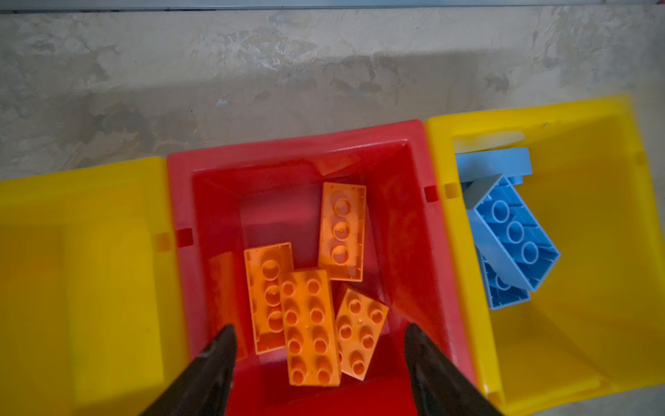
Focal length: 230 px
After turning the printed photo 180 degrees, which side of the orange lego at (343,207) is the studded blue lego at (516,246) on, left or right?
left

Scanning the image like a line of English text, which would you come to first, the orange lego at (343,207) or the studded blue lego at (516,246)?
the orange lego

